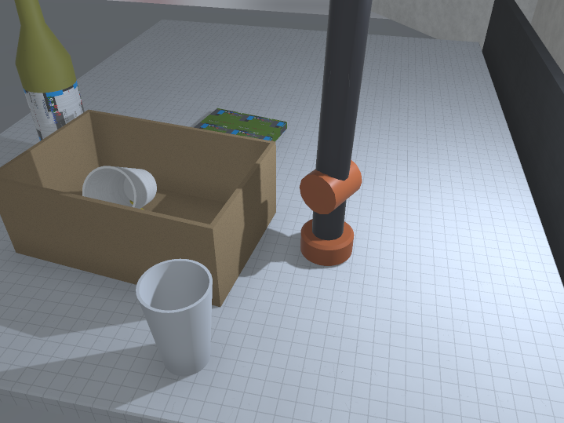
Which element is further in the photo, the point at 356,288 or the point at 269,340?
the point at 356,288

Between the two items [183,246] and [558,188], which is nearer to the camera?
[183,246]

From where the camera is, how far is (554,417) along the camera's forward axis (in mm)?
481

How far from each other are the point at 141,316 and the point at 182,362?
0.355 ft

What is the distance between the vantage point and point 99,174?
25.72 inches

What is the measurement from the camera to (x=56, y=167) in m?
0.70

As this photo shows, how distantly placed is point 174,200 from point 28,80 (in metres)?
0.27

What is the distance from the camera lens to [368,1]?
465 millimetres

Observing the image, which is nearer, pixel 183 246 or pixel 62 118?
pixel 183 246

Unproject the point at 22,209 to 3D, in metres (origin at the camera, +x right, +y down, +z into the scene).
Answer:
(-0.318, -0.003, 0.610)

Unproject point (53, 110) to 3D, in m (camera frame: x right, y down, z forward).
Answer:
(-0.341, -0.151, 0.743)

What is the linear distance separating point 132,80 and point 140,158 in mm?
462

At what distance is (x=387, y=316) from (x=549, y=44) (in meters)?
1.49

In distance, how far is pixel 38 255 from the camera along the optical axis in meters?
0.66

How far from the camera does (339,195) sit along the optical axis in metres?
0.58

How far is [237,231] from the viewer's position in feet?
1.96

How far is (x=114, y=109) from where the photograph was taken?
1026 mm
